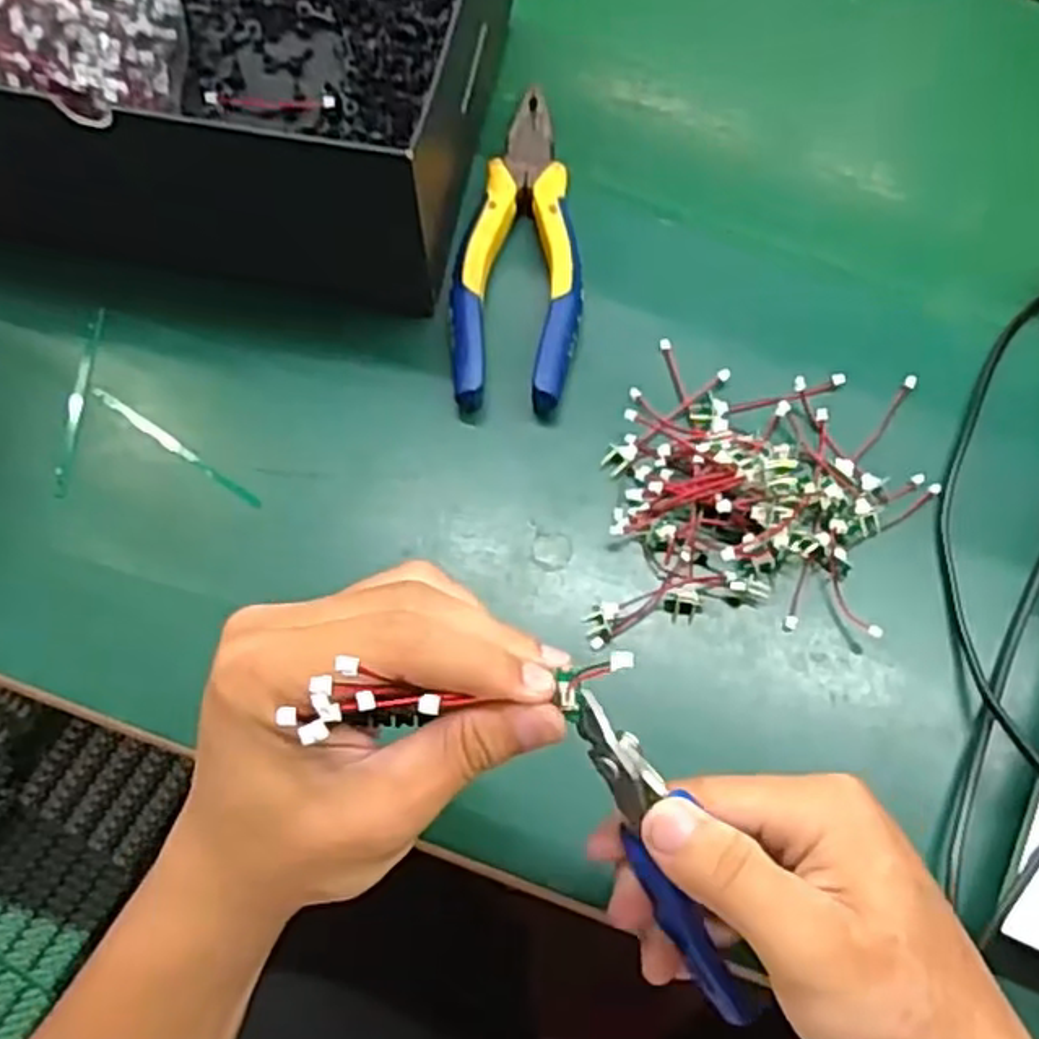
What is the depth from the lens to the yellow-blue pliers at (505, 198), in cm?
42.3
